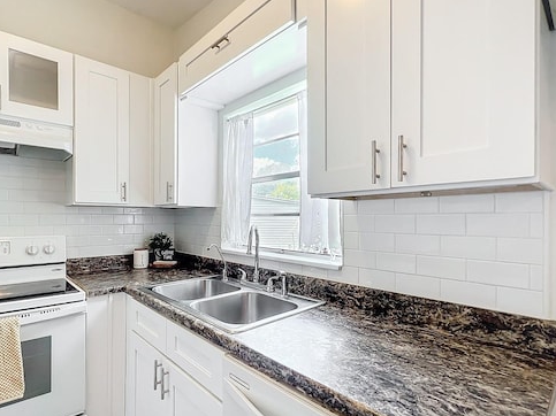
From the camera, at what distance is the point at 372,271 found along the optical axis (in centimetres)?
140

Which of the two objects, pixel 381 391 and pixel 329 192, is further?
pixel 329 192

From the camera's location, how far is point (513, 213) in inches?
42.3

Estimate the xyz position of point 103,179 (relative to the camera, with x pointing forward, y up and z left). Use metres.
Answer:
(1.99, 0.19, 1.18)

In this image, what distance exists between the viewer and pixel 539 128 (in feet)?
2.64

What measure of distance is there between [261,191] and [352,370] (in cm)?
139

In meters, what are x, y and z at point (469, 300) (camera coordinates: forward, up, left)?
(1.15, -0.32, -0.65)

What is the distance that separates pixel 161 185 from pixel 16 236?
96 centimetres

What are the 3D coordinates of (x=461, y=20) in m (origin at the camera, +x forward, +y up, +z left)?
(0.89, 0.49, -0.47)

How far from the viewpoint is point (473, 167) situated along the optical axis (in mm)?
853

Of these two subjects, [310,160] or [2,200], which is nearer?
[310,160]

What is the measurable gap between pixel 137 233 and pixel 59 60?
4.30 ft

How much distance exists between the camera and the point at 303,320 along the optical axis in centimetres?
124

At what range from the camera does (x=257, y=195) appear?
2.09m

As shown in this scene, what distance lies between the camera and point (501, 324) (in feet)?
3.51

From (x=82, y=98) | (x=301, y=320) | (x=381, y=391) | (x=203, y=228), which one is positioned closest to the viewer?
(x=381, y=391)

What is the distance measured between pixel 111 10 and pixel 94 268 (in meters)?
1.99

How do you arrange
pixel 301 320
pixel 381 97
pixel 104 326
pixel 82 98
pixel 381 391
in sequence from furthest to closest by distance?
1. pixel 82 98
2. pixel 104 326
3. pixel 301 320
4. pixel 381 97
5. pixel 381 391

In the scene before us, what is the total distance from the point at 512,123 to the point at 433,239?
0.54 m

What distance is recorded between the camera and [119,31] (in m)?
2.39

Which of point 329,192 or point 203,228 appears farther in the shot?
point 203,228

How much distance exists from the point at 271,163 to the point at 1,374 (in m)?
1.73

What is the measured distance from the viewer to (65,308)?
1432 mm
